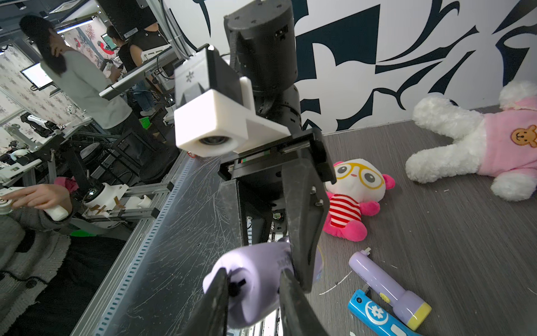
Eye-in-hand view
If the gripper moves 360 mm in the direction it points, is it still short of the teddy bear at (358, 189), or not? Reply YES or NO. NO
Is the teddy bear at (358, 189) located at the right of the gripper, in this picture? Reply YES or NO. YES
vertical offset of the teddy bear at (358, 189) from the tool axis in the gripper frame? down: 132 mm
